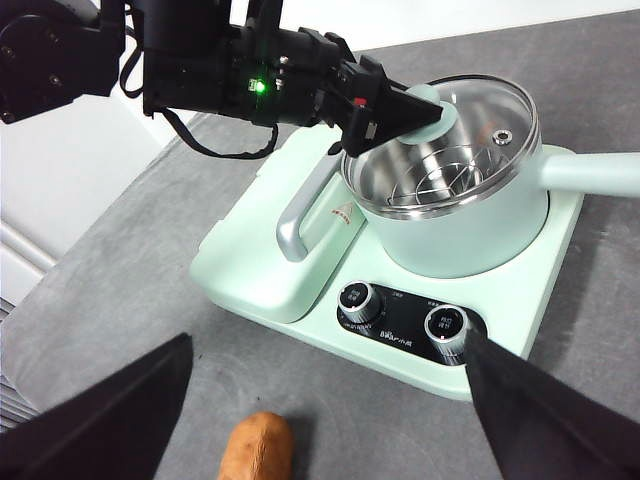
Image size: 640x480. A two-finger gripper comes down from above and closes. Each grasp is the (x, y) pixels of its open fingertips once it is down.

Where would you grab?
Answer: [[404, 326], [502, 338]]

